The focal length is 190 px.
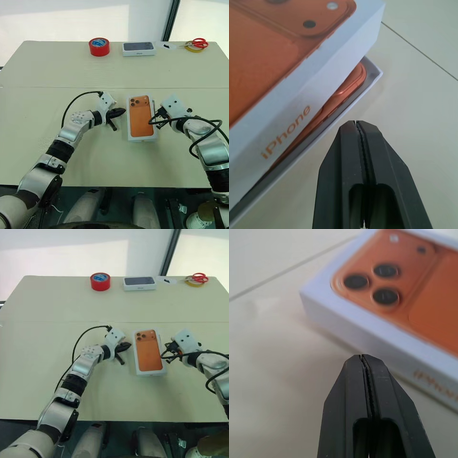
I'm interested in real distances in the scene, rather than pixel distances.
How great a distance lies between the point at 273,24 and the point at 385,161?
8.6 cm

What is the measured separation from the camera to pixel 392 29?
0.214 m

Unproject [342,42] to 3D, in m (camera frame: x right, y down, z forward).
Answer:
(0.000, -0.037, 0.096)

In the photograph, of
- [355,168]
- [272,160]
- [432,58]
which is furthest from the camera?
[432,58]

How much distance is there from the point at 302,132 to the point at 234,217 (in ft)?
0.168

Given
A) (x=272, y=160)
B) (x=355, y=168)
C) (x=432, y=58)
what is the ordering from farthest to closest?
(x=432, y=58) → (x=272, y=160) → (x=355, y=168)

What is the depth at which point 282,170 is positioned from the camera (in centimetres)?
9.7

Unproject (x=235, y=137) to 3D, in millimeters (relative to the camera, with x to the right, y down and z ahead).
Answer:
(-40, 8, 69)

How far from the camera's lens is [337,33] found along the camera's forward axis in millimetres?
98

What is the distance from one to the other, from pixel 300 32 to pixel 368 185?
0.078m

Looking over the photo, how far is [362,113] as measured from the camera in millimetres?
147

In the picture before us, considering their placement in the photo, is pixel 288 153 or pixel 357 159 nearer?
pixel 357 159

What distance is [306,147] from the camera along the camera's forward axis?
112 mm

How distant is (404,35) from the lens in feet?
0.706

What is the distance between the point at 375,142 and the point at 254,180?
57mm

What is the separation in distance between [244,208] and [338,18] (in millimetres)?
106

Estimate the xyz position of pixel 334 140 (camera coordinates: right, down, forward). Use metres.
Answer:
(-0.004, 0.011, 0.078)

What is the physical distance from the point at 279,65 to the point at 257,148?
3.9 cm

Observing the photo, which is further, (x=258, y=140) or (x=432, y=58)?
(x=432, y=58)

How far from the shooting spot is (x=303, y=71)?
8.7 cm

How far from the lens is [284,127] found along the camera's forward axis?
0.293 feet

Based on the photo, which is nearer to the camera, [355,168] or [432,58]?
[355,168]

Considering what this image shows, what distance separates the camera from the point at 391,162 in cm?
6.6
